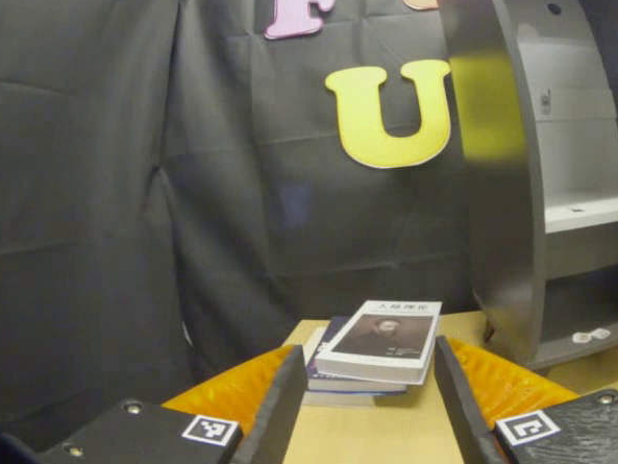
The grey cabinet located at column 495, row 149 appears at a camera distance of forty-one centimetres.
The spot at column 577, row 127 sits fifty centimetres from the camera.
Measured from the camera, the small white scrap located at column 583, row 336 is thirty-three centimetres away.
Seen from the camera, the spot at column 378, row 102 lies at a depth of eighty-two centimetres.
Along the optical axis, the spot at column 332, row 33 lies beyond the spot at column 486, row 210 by thirty-two centimetres.
